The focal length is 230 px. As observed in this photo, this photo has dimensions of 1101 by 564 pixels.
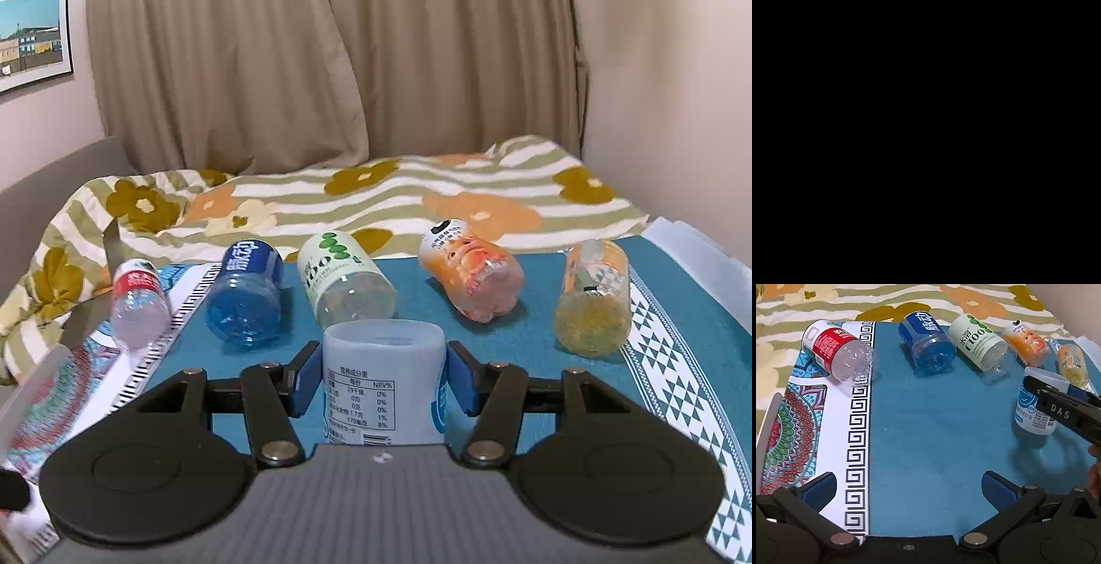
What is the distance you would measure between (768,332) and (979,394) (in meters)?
0.78

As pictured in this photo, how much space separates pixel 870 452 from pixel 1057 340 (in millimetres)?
538

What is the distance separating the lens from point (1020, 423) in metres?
0.26

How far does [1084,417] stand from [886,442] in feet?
0.70

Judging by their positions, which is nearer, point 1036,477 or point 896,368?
point 1036,477

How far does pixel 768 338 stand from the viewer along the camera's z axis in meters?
0.60

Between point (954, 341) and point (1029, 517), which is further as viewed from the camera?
point (954, 341)

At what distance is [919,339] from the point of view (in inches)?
11.52

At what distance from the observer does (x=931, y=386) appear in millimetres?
321

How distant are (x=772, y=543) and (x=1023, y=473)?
0.28 meters

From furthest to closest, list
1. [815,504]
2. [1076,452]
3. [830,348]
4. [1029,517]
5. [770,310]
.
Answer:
[770,310]
[1076,452]
[830,348]
[815,504]
[1029,517]

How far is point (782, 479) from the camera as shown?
0.21 metres

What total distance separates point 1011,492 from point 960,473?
15.6cm

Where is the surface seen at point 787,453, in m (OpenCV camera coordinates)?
(-0.165, 0.036, 0.227)

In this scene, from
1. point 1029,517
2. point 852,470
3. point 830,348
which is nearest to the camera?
point 1029,517

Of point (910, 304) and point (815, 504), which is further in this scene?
point (910, 304)

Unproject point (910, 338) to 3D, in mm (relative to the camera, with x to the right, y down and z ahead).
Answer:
(-23, -122, 306)

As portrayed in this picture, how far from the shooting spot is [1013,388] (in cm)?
34.5

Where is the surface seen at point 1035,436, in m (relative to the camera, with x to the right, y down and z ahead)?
(0.154, 0.018, 0.302)

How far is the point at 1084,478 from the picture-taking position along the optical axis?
0.27 metres

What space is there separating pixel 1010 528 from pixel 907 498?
0.18 metres

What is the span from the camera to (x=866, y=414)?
0.923 ft

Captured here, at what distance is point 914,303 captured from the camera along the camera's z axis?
0.70 metres
